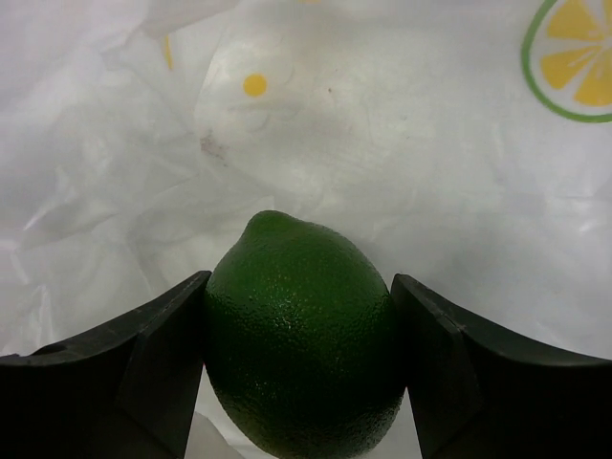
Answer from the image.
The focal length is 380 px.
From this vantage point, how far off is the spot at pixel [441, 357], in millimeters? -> 94 millimeters
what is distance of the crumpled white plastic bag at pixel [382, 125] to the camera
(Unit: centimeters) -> 17.3 centimeters
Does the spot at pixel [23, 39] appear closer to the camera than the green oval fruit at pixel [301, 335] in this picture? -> Nope
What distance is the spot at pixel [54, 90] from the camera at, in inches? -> 7.5 inches
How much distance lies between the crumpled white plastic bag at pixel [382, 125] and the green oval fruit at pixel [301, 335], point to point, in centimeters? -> 11.2 centimeters
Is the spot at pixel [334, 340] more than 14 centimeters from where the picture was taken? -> Nope
